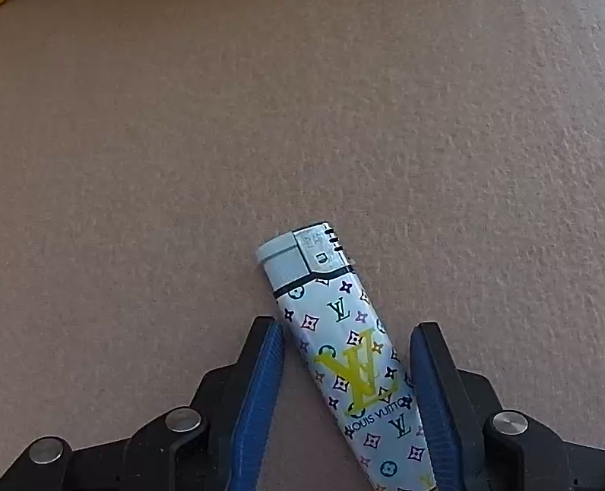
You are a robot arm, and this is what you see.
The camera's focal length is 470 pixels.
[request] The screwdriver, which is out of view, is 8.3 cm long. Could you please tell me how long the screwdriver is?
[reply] The screwdriver is 8.3 cm long.
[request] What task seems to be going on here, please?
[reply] The gripper seems to be picking up or putting down a lighter on a flat surface.
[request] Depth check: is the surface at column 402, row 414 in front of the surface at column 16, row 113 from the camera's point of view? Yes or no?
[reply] Yes.
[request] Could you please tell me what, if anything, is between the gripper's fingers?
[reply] A patterned white lighter
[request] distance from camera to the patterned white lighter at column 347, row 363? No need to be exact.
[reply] About 0.12 m.
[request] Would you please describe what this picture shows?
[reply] A white lighter with a colourful monogram pattern and yellow lettering lies between two black gripper fingers with blue pads, over a plain brownish surface.
